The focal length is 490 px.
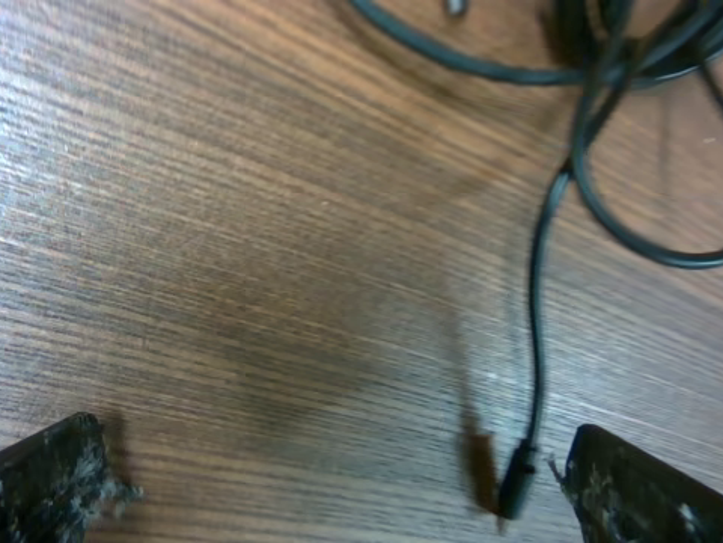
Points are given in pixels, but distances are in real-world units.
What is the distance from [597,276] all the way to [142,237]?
12.7 cm

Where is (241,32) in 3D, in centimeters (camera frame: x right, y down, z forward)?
(-2.7, -5.4, 11.0)

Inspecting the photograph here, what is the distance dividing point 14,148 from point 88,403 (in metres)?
0.054

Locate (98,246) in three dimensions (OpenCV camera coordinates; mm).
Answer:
(-55, -5, 100)

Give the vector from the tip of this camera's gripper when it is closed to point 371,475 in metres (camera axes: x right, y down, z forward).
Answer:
(0.007, 0.018, 0.030)

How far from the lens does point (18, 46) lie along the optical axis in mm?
94

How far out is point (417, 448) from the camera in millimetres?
129

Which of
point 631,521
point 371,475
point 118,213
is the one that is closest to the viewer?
point 631,521

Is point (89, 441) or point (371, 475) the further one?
point (371, 475)

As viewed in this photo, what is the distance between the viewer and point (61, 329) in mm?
98

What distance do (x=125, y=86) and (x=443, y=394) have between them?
0.348 feet

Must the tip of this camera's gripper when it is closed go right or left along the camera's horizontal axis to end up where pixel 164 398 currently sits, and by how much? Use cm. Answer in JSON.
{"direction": "left", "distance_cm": 3.9}

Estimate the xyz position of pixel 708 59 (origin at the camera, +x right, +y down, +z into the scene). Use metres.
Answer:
(0.104, -0.064, 0.150)

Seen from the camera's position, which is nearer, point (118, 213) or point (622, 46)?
point (118, 213)

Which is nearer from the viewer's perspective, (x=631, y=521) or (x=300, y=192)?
(x=631, y=521)

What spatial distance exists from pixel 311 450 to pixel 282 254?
0.048 m

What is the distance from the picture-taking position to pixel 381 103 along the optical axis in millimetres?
123

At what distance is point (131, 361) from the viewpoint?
103 millimetres

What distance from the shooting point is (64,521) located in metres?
0.081

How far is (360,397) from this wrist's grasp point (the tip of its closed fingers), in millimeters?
28

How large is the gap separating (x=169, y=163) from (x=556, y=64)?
111 mm

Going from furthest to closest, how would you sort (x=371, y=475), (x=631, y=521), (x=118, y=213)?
(x=371, y=475), (x=118, y=213), (x=631, y=521)

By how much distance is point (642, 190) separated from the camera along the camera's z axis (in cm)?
15.6

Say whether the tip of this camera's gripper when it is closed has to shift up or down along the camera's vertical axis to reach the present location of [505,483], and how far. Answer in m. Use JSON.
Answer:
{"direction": "down", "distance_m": 0.024}

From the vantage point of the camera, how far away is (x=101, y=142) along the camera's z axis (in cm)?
10.0

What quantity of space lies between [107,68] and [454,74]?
84mm

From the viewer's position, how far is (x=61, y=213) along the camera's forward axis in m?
0.097
